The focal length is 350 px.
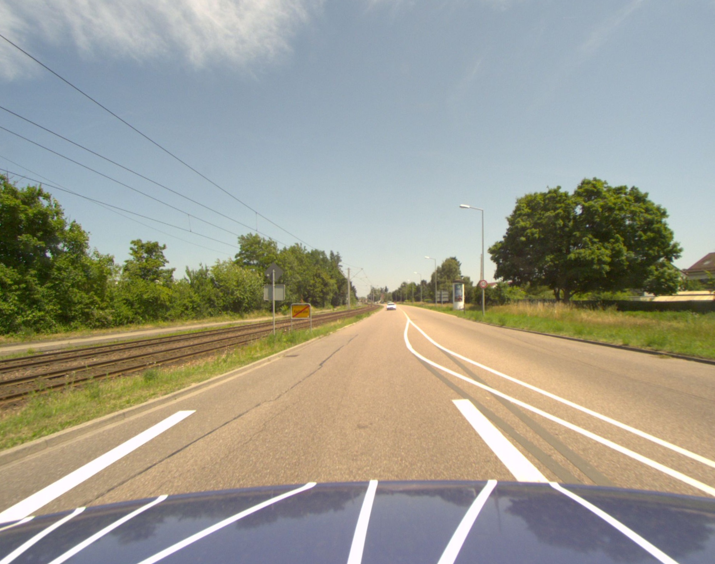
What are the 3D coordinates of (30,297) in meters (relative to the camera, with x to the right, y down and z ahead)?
(-17.09, 0.87, 19.31)

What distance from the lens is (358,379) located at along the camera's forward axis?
7622 mm

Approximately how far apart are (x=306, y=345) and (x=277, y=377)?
5.90 meters

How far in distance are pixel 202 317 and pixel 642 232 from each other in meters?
43.2

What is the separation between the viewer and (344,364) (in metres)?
9.91

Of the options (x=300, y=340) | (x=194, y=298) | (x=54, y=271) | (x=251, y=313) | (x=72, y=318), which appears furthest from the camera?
(x=251, y=313)

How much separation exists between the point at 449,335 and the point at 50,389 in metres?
13.9

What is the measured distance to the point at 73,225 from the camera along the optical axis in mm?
22094

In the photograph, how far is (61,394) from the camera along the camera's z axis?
7415 millimetres

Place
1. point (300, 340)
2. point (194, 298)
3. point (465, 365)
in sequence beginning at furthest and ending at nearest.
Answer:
1. point (194, 298)
2. point (300, 340)
3. point (465, 365)

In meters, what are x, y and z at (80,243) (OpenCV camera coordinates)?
(-16.09, -2.18, 21.58)

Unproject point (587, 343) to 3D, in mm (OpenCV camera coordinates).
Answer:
(8489, 2275, 12359)

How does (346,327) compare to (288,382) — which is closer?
(288,382)

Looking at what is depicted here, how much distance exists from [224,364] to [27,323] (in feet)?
54.5

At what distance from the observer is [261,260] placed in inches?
1999

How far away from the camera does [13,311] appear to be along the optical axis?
18.4m

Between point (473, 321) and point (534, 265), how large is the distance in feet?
64.7

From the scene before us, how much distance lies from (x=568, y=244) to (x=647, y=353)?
2846 cm

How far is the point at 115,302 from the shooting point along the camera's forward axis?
2431 centimetres

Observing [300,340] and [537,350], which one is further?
[300,340]

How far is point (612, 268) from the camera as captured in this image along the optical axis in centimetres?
3948

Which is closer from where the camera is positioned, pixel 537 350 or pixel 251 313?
pixel 537 350

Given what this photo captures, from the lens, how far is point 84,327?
74.6ft
